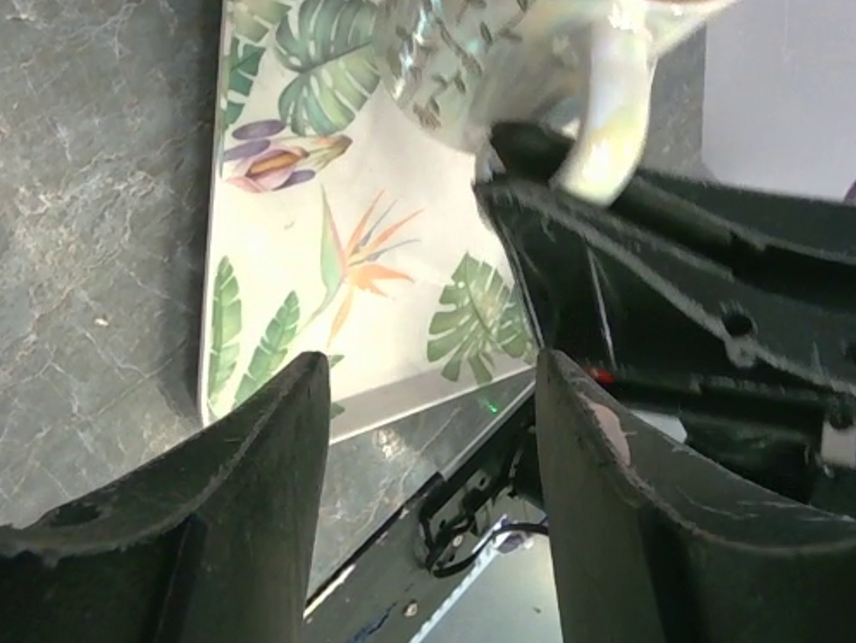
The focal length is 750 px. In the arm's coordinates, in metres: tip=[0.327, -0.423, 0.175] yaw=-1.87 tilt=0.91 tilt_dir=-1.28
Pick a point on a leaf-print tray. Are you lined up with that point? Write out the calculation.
Leaf-print tray: at (359, 274)
Where the gripper would land, going straight down: (82, 190)
Offset right in the picture ≈ 0.117 m
Offset up in the picture ≈ -0.070 m
Picture right, in the arm's axes = (cos(yaw), sin(yaw)) = (cos(-1.87), sin(-1.87)) = (-0.295, -0.956)
Picture up, in the arm's axes = (-sin(yaw), cos(yaw)) = (0.956, -0.295)
Move = offset right × picture right + offset up × picture up = 0.117 × (-0.295, -0.956) + (-0.070) × (0.956, -0.295) = (-0.101, -0.091) m
Target = tip + move = (0.327, -0.423) + (-0.101, -0.091) = (0.226, -0.514) m
Length of the move = √((-0.101)² + (-0.091)²) = 0.136 m
Lined up (within 0.02 m)? 0.136 ≥ 0.02, so no
